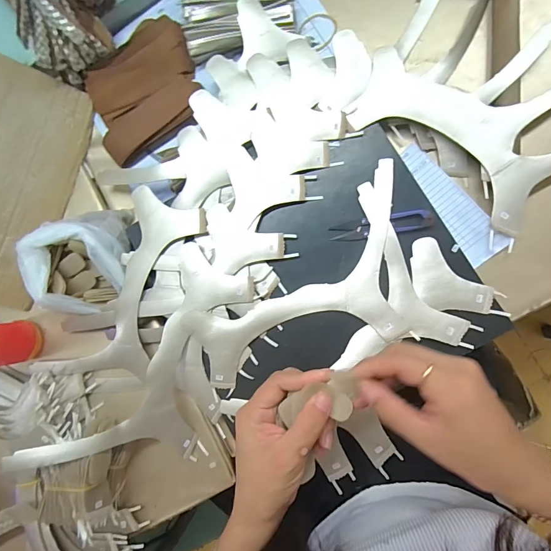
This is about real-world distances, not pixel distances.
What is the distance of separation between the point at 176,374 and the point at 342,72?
1.208ft

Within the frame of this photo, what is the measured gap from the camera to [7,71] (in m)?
0.40

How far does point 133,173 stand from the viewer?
1.415 feet

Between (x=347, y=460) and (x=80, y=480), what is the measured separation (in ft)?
0.88

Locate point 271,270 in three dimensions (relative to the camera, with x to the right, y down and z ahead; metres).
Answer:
(-0.004, -0.005, 0.380)

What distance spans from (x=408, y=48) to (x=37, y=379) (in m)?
0.56

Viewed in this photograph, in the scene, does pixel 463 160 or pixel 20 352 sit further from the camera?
pixel 20 352

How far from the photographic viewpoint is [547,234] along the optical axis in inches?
14.29

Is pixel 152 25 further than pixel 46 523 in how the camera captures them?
Yes

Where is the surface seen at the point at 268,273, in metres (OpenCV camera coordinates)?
(-0.008, -0.002, 0.379)

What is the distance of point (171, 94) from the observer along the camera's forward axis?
40.6 centimetres

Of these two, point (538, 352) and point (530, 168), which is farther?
point (538, 352)

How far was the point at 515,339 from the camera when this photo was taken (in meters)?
0.99

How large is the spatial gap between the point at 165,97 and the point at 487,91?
34.5cm

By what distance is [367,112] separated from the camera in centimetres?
36.8

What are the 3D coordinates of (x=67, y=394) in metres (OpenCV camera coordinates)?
(-0.243, 0.139, 0.409)

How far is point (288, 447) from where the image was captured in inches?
9.89

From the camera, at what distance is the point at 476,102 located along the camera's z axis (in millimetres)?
361

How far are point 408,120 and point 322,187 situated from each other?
11.4 cm

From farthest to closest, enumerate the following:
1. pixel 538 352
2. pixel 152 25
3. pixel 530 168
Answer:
pixel 538 352 > pixel 152 25 > pixel 530 168

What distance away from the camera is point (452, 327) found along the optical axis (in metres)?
0.35

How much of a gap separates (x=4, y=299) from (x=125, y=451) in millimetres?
238

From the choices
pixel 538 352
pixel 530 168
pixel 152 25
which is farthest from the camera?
pixel 538 352
